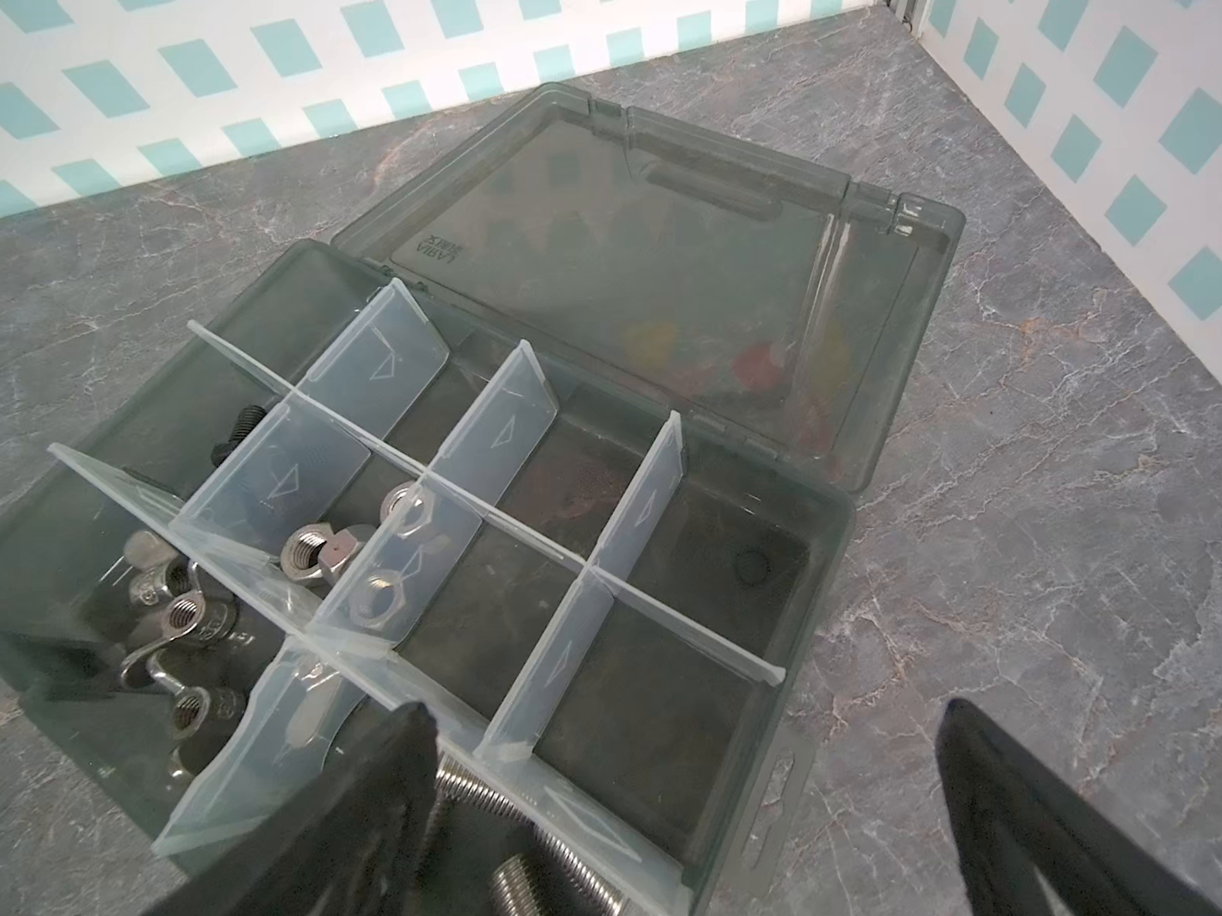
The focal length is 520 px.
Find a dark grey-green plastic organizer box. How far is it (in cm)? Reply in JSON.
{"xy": [609, 332], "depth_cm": 29.0}
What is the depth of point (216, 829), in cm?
16.3
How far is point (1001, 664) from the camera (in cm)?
21.0
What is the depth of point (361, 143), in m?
0.375
